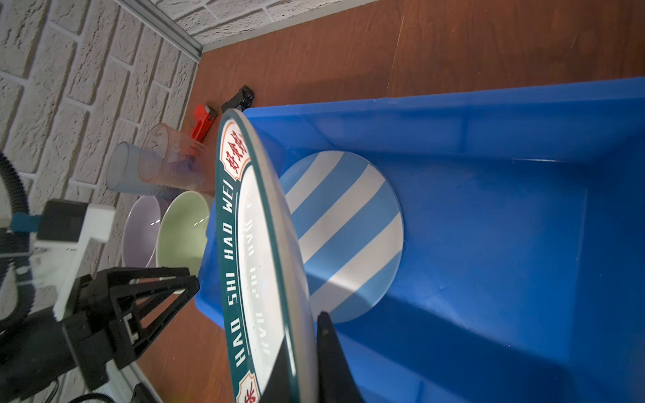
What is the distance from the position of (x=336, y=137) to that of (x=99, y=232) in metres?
0.267

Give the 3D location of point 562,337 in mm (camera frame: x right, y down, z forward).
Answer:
(205, 107, 183)

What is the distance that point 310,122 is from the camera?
26.2 centimetres

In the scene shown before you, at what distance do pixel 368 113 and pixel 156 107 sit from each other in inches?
25.27

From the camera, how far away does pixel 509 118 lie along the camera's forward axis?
0.167 metres

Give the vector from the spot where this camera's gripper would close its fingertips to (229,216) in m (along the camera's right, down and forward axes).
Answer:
(-0.067, -0.034, 0.100)

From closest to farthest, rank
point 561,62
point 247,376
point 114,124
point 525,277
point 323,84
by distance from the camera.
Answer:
point 247,376 → point 525,277 → point 561,62 → point 323,84 → point 114,124

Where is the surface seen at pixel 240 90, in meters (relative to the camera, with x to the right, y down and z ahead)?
(-0.138, -0.200, 0.454)

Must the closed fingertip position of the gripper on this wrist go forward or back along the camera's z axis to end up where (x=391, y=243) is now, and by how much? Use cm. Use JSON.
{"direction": "forward", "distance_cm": 15.6}

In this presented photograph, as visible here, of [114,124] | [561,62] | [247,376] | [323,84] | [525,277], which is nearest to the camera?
[247,376]

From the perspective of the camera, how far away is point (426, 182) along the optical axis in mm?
256

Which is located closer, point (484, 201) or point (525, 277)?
point (525, 277)

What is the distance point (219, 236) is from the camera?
204mm

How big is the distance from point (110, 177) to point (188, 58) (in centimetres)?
43.9

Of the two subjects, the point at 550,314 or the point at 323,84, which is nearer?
the point at 550,314

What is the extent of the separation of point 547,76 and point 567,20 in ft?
0.180

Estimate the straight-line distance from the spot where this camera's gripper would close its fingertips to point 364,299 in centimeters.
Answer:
18.1

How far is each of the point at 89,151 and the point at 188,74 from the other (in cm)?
32.2

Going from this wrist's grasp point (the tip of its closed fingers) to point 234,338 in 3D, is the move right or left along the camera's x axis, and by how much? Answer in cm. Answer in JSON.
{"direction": "left", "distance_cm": 6.2}

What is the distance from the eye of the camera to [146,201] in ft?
1.584

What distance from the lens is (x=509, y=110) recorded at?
0.159 metres

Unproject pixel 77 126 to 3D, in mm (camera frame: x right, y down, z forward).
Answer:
(-511, -144, 496)

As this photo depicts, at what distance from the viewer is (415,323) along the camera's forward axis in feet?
0.773

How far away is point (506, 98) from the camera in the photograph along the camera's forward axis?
0.504 ft

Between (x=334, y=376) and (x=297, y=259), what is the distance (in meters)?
0.032

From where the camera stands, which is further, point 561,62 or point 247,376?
point 561,62

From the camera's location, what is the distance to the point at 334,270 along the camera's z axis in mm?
279
